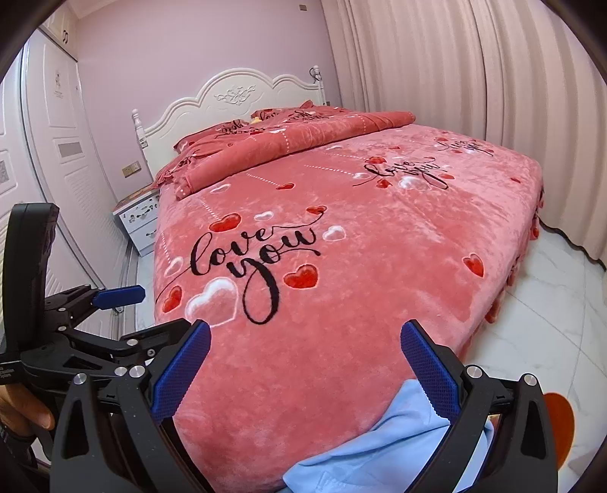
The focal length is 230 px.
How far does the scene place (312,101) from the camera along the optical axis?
2.090m

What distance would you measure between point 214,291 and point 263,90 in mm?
2188

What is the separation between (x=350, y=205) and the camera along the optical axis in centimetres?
52.4

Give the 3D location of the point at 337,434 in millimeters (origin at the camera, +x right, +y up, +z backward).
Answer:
(38, -192, -198)

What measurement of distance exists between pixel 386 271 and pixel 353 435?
235mm

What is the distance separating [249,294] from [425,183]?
0.542m

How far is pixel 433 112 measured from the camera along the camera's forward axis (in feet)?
4.625

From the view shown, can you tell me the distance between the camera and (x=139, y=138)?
1427 mm

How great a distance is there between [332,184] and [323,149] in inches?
20.82

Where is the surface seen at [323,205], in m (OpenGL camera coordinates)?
(0.048, 0.123, -0.547)

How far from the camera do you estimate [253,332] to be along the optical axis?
11.37 inches

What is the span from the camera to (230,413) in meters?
0.209

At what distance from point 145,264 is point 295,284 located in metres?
1.687

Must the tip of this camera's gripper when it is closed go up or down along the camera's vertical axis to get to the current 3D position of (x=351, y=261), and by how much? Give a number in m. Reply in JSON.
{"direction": "up", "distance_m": 0.030}

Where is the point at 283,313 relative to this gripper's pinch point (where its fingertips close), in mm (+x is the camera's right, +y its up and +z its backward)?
(-26, -39, -178)

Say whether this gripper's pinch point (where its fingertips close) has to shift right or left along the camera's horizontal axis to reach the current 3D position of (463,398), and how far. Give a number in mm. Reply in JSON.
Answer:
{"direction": "right", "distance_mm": 55}

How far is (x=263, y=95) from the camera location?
5.990 ft

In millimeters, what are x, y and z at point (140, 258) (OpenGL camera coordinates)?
(-1337, -11, -1606)

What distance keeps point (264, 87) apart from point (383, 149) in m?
1.612

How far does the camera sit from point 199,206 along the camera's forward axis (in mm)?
708

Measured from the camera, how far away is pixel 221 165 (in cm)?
89.4

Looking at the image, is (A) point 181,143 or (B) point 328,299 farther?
(A) point 181,143

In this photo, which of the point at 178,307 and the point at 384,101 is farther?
the point at 384,101

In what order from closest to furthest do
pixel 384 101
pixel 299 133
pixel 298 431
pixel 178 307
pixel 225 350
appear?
1. pixel 298 431
2. pixel 225 350
3. pixel 178 307
4. pixel 299 133
5. pixel 384 101

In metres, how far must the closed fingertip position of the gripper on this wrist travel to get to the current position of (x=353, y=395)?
0.158

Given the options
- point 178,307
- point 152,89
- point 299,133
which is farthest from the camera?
point 152,89
